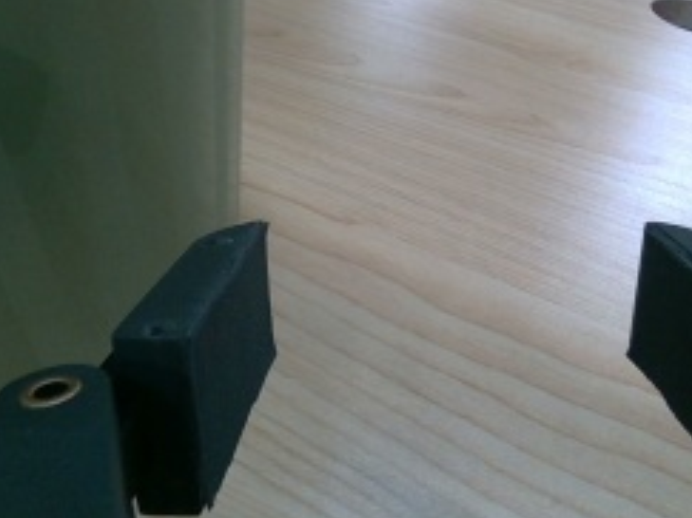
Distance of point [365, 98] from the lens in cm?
25.4cm
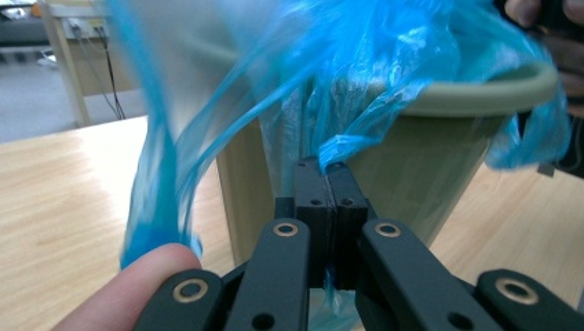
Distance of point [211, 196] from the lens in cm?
35.9cm
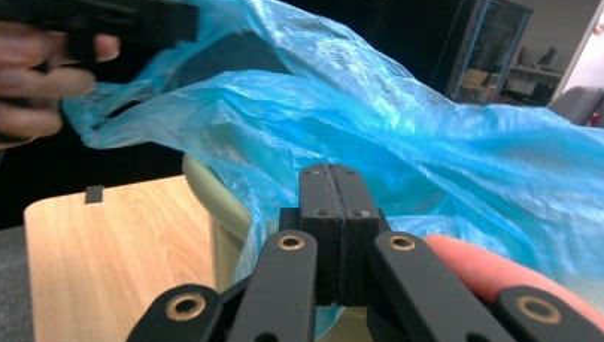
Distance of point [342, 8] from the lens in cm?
139.0cm
